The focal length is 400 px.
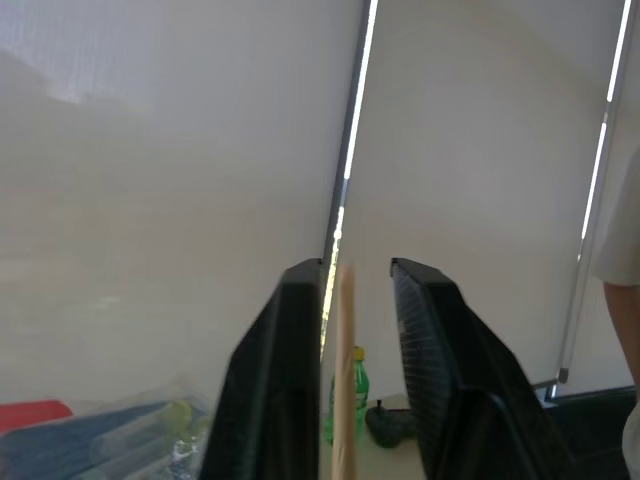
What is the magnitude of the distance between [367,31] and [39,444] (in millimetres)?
769

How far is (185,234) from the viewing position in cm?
56.3

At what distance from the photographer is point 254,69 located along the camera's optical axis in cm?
60.1

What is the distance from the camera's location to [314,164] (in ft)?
2.32

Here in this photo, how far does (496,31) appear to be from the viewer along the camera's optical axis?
0.87 m

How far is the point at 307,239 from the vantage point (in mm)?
715

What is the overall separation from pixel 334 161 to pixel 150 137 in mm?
329

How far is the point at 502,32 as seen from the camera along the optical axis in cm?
87.7

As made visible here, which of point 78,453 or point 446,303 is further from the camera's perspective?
point 78,453

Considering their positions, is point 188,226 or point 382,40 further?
point 382,40

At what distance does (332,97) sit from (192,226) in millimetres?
346

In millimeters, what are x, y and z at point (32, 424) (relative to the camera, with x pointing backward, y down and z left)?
(-390, 183, 285)

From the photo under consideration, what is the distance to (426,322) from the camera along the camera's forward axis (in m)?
0.07

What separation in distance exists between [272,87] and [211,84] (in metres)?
0.11

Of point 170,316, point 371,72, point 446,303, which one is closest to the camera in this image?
point 446,303

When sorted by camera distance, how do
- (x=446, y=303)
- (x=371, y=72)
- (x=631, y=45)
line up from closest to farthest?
1. (x=446, y=303)
2. (x=371, y=72)
3. (x=631, y=45)

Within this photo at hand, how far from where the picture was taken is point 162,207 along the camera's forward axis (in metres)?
0.54

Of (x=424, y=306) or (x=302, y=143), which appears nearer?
(x=424, y=306)

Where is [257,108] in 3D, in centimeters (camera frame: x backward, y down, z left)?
(-61.4, -20.8, 9.4)

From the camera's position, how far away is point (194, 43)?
53.6 centimetres

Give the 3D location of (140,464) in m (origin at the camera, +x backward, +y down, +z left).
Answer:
(-0.384, 0.219, 0.174)

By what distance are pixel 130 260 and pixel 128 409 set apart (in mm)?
185

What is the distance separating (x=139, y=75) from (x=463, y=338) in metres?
0.55
